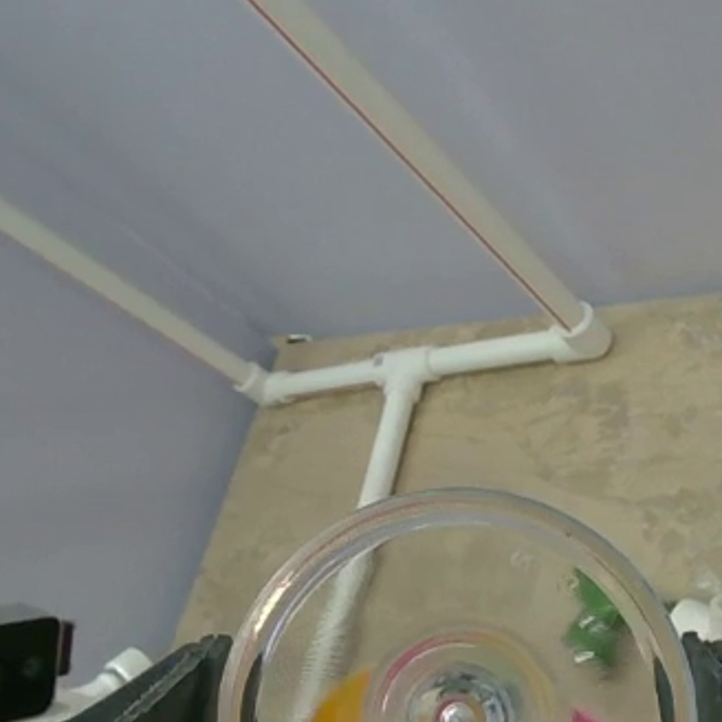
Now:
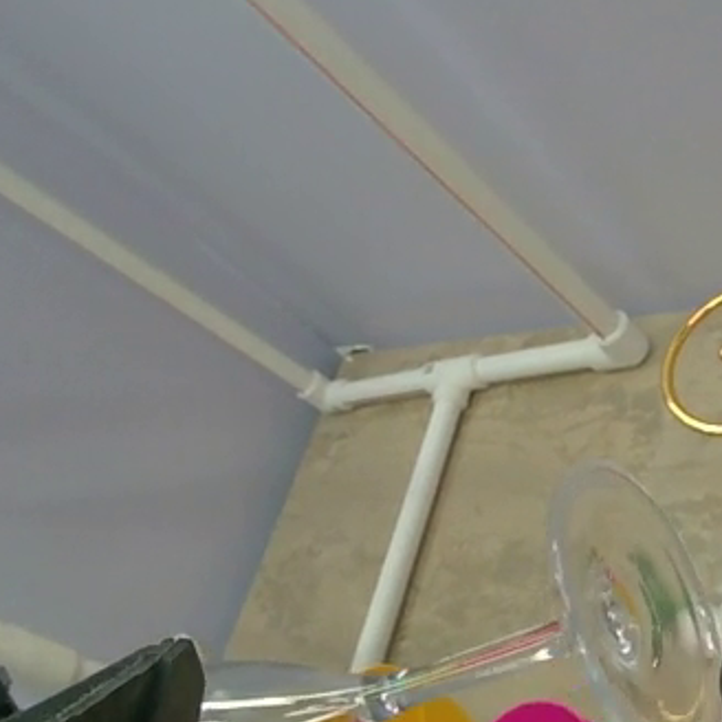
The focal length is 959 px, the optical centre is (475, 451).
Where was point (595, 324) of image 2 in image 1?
[560, 316]
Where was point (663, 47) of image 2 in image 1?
[651, 34]
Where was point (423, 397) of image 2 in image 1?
[372, 389]
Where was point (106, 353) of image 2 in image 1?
[31, 346]
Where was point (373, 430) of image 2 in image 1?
[317, 424]
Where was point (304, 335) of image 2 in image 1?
[239, 325]
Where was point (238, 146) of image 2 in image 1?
[179, 126]
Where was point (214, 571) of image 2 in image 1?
[152, 575]
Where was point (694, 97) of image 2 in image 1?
[678, 87]
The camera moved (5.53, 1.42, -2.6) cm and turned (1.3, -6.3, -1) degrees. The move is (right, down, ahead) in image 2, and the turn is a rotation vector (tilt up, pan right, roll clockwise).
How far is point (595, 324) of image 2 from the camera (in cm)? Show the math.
In image 1: (560, 316)
Lens distortion: small
Corrected for the turn = (560, 316) rotated by (-1.3, 6.3, 1) degrees = (670, 339)
Disparity in x = 670 - 595 = 75 px
Pixels from centre = 670 - 475 = 195 px
Depth = (focal length * move right - pixels from centre * move ahead) / disparity = (959 * 5.53 - 195 * (-2.6)) / 75 = (5303.27 - (-507)) / 75 = 5810.27 / 75 = 77.5 cm
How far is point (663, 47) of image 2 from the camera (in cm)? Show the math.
In image 1: (651, 34)
Lens distortion: small
Corrected for the turn = (651, 34) rotated by (-1.3, 6.3, 1) degrees = (768, 53)
Disparity in x = 768 - 663 = 105 px
Pixels from centre = 768 - 475 = 293 px
Depth = (focal length * move right - pixels from centre * move ahead) / disparity = (959 * 5.53 - 293 * (-2.6)) / 105 = (5303.27 - (-761.8)) / 105 = 6065.07 / 105 = 57.8 cm
